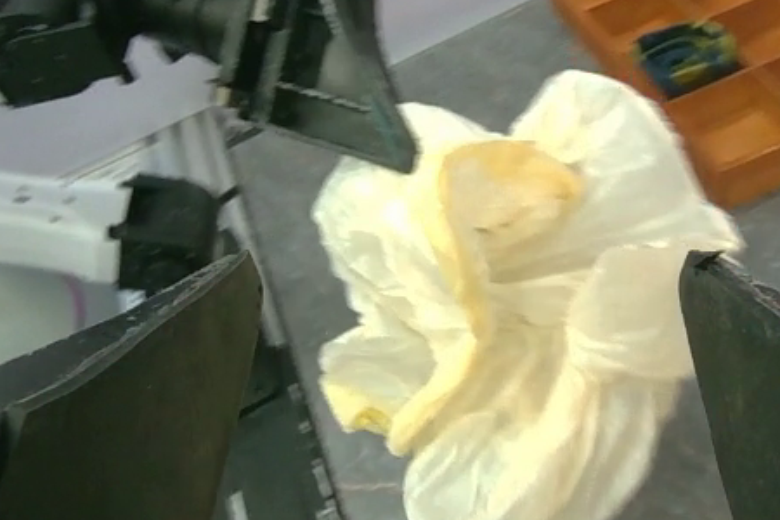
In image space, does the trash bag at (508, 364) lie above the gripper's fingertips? no
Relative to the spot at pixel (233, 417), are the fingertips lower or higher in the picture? higher
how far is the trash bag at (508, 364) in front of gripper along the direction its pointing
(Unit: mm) 61 mm
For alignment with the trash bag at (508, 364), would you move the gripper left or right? right
